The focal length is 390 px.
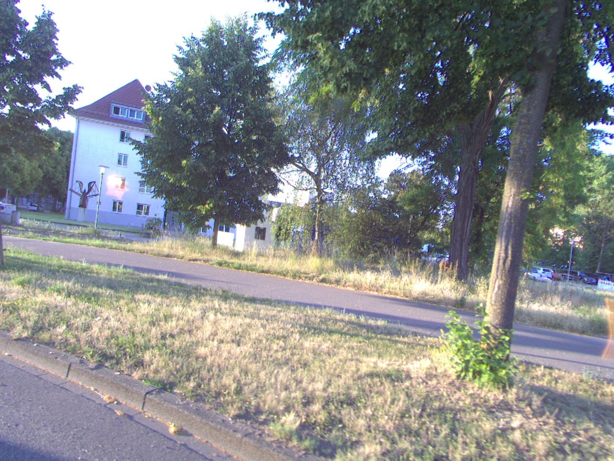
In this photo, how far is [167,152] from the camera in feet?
48.1

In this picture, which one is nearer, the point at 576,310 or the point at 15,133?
the point at 15,133

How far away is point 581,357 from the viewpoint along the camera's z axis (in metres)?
6.74

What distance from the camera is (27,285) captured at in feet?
22.5

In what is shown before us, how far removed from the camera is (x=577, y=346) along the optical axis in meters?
7.57

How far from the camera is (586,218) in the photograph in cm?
7238

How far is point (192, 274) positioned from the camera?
36.3 ft

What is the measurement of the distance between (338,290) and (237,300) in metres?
3.91

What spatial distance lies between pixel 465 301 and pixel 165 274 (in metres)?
8.05

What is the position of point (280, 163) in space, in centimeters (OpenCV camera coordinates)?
(-106, -254, 1559)

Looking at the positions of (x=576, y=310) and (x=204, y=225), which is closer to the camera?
(x=576, y=310)

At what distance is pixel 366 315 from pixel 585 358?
3.86 m

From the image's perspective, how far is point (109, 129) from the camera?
46.3m

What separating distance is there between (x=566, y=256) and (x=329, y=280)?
53.1m

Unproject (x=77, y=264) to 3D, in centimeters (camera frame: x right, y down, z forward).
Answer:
(-592, 84, 1002)

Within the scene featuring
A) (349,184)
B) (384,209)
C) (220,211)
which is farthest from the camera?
(384,209)

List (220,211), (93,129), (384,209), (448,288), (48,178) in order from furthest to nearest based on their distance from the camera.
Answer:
(48,178), (93,129), (384,209), (220,211), (448,288)

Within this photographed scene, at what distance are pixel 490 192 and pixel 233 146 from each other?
40.7 feet

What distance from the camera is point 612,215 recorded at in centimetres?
6832

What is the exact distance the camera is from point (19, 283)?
22.3 feet

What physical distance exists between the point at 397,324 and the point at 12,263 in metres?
8.42

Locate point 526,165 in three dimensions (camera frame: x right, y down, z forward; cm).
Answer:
(236, -67, 423)
